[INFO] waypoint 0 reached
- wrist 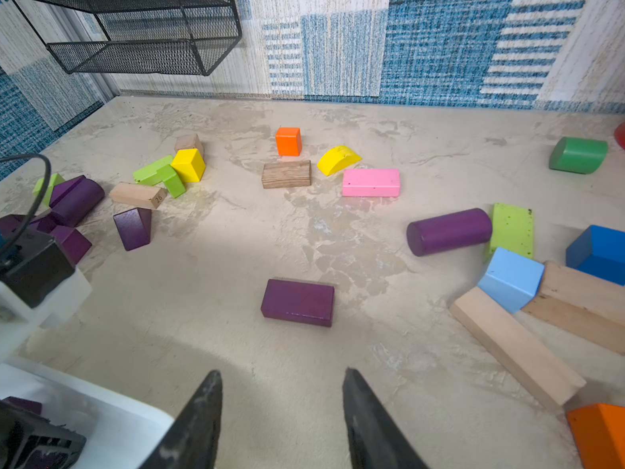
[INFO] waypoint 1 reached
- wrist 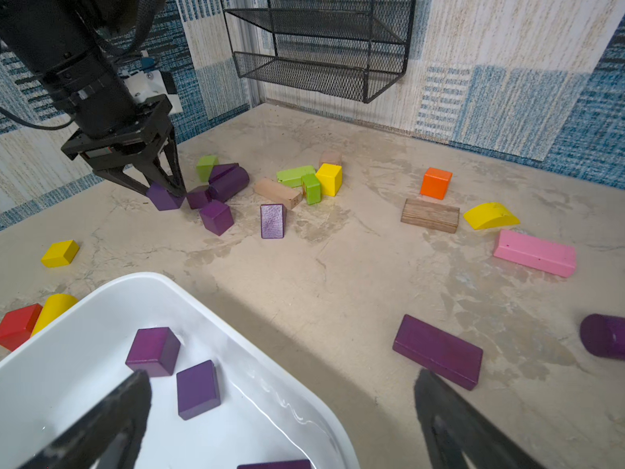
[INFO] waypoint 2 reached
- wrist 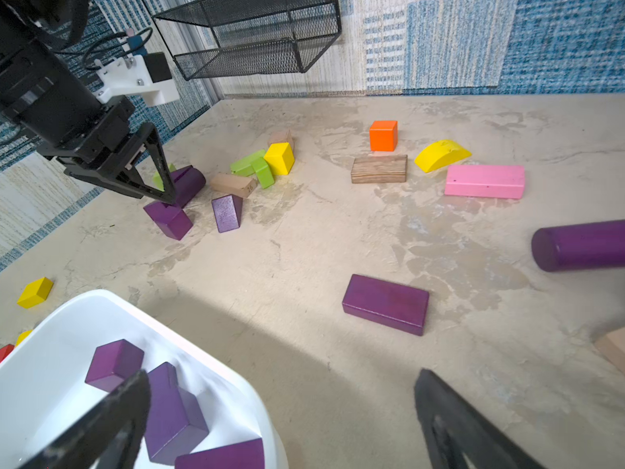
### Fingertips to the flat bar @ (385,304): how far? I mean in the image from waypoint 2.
133 mm

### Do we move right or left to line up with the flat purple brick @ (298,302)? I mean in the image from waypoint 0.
right

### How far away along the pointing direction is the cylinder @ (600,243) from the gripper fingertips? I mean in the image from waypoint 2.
94 mm

